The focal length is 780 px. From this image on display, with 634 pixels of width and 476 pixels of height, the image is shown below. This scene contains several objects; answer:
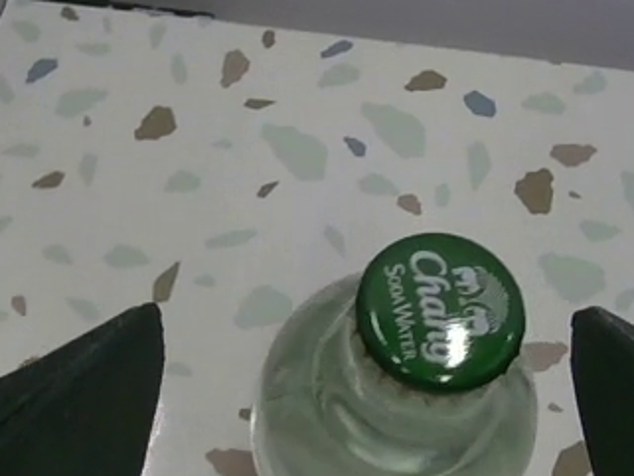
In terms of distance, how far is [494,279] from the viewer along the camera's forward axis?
0.398 feet

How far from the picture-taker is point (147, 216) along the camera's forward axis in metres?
0.31

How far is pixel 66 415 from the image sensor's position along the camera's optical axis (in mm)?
109

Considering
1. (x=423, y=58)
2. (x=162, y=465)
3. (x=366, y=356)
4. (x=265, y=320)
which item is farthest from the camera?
(x=423, y=58)

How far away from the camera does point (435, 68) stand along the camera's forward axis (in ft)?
1.15

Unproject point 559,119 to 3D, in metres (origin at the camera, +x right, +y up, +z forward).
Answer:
(0.108, 0.053, 0.340)

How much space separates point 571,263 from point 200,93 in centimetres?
17.3

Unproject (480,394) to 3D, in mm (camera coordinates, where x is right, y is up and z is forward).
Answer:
(26, -25, 123)

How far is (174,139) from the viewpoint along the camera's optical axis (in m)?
0.33

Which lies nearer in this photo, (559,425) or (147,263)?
(559,425)

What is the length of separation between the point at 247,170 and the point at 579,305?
14.4 centimetres

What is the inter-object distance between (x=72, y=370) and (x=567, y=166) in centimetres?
26.4

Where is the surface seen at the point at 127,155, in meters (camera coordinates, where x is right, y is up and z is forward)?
(-0.078, 0.034, 0.326)

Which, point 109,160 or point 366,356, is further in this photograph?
point 109,160

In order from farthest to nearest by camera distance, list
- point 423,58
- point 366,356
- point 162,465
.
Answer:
1. point 423,58
2. point 162,465
3. point 366,356

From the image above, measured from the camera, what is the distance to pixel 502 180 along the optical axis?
1.066 feet

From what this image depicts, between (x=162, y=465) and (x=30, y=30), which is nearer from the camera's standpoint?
(x=162, y=465)

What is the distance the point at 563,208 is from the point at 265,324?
13.3 centimetres

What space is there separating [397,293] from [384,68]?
24.6cm

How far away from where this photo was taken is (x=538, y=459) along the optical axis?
27.4 centimetres

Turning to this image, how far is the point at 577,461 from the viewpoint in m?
0.27

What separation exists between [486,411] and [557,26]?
284 mm

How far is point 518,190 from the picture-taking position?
0.32 m
